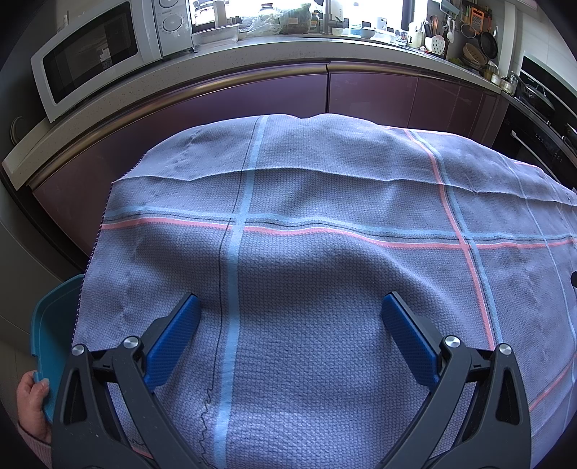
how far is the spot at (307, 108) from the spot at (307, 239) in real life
I get 16.6 inches.
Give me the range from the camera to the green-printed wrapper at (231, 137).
The camera can't see the green-printed wrapper from here.
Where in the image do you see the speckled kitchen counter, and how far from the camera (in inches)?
(252, 49), 11.3 inches
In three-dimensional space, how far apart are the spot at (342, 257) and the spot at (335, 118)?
It comes to 6.1 inches.
